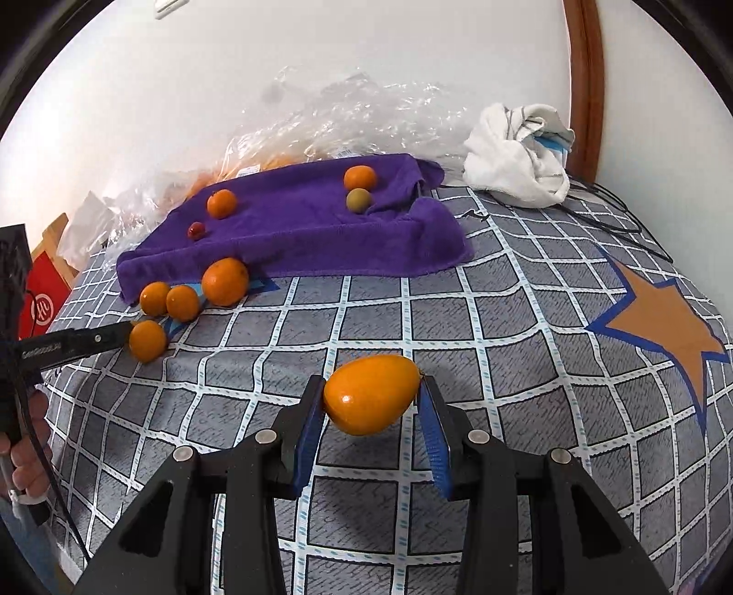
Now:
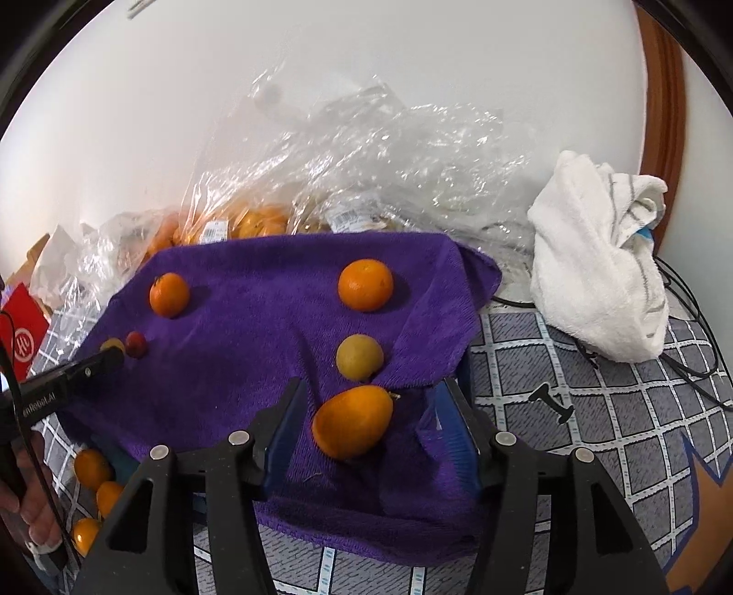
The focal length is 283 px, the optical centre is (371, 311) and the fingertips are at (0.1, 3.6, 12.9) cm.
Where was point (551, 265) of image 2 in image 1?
[473, 160]
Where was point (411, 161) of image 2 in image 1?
[386, 121]
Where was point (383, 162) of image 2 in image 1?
[367, 122]
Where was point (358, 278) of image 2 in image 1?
[355, 173]
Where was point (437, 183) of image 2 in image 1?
[404, 134]
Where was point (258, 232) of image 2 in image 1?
[284, 164]
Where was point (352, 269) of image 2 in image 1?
[351, 170]
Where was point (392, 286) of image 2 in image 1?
[375, 176]
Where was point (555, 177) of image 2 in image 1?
[478, 119]
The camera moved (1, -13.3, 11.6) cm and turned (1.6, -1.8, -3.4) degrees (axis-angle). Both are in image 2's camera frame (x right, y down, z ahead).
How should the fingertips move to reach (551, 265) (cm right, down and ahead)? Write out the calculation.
In image 1: (473, 160)
Lens distortion: too large to triangulate
Depth: about 17.6 cm
Right of the camera: about 13.2 cm
Down from the camera: about -3.4 cm
Offset = (right, down, depth) - fingertips = (13.2, -3.4, 17.6) - (0.1, 3.6, 12.9) = (13.1, -7.0, 4.7) cm
Would closing now pinch that exact spot? no
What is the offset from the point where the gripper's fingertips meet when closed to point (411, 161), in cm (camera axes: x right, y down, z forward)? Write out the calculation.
In image 1: (386, 121)
Lens distortion: too large to triangulate
Depth: about 27.4 cm
Right of the camera: about 4.3 cm
Down from the camera: about -16.3 cm
Offset = (right, down, depth) - fingertips = (4.3, -16.3, 27.4) - (0.1, 3.6, 12.9) = (4.2, -19.9, 14.5) cm
Would closing now pinch that exact spot? no
